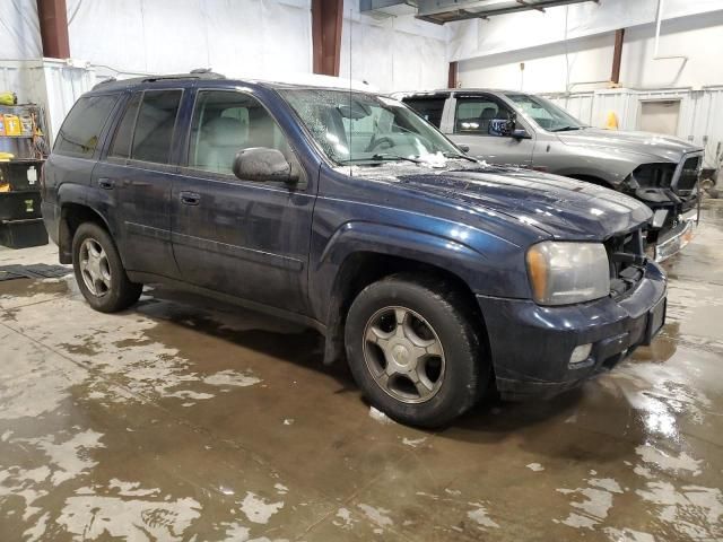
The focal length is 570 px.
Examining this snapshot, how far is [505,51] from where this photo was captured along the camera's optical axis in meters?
16.2

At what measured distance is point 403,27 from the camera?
15.8 meters

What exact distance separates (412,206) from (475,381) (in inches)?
33.4

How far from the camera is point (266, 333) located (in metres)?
4.17

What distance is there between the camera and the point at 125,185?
394cm

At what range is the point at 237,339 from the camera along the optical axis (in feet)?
13.3

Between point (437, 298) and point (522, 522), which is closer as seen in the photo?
point (522, 522)

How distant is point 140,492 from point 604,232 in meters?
2.30

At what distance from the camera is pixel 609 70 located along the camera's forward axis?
1473 centimetres

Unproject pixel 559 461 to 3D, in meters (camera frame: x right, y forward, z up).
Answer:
(0.90, 2.58, -0.86)

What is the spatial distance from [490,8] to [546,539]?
47.4 ft

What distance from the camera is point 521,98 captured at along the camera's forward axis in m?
7.00

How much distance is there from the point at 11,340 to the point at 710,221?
10.1 m

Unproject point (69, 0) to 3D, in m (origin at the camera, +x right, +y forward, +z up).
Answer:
(-4.88, 9.51, 4.52)

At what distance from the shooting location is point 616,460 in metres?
2.58

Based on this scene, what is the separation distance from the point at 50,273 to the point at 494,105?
212 inches

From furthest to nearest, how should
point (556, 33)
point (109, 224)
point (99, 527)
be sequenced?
point (556, 33) > point (109, 224) > point (99, 527)

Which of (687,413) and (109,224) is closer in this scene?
(687,413)

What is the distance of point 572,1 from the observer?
43.6 feet

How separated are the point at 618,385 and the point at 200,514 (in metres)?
2.45

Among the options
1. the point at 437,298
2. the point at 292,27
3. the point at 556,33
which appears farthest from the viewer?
the point at 556,33

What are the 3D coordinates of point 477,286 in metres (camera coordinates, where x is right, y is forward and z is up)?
(0.50, 2.46, -0.07)

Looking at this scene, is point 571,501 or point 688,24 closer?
point 571,501
